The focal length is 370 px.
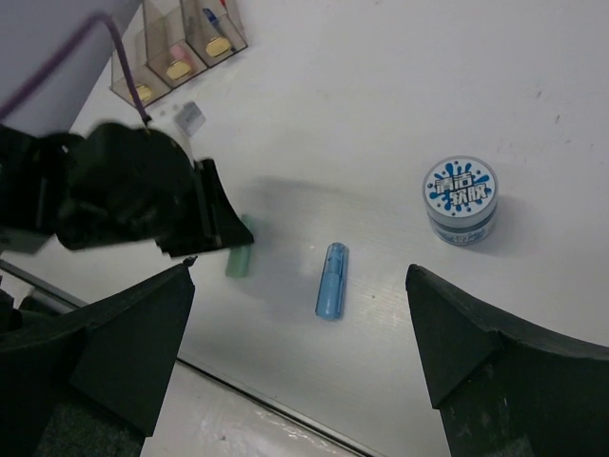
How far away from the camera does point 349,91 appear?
0.503 meters

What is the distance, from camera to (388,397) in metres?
0.354

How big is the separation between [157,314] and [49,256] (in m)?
0.651

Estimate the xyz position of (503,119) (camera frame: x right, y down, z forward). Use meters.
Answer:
(0.210, -0.117, 0.407)

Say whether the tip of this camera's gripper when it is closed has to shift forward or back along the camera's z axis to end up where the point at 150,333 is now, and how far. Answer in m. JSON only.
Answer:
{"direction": "back", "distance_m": 0.038}

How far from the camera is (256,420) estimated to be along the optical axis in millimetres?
390

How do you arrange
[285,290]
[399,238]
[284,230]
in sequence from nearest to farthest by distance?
[399,238] → [285,290] → [284,230]

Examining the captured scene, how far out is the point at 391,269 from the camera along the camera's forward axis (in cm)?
39.6

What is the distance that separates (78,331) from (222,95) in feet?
1.899

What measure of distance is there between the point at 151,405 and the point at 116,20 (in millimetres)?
961

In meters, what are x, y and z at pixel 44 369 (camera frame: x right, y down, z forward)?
(-0.050, 0.027, 0.068)

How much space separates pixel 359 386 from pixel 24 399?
1.126 ft

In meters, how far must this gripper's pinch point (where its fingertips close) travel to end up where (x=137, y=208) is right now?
0.180

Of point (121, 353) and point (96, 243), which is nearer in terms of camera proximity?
point (121, 353)

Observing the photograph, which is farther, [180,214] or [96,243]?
[180,214]

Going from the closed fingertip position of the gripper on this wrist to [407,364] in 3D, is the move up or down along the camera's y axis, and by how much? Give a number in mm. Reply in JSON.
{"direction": "down", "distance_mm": 114}

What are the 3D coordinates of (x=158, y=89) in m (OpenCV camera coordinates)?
(-0.268, -0.236, 0.644)

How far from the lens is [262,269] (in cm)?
45.7

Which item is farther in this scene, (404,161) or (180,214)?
(404,161)

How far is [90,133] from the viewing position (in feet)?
0.821

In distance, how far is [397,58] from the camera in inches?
19.38

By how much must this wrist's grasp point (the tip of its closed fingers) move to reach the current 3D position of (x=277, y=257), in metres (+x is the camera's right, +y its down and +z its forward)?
(-0.037, 0.019, 0.305)

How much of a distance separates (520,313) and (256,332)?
274mm

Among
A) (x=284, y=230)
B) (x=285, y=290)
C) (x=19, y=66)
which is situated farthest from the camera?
(x=19, y=66)

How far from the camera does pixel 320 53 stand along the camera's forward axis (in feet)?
1.806

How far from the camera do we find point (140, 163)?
9.91 inches

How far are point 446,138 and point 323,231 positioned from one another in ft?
0.582
